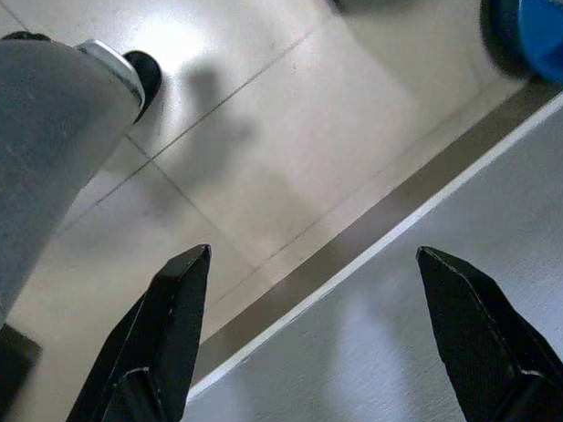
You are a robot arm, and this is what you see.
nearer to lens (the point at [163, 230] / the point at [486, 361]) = point at [486, 361]
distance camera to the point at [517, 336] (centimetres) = 7.3
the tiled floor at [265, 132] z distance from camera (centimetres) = 68.7
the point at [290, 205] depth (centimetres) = 75.4
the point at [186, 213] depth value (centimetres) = 69.0
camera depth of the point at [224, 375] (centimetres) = 71.2
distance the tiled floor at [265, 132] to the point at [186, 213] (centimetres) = 21.0
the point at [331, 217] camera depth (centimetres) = 78.7
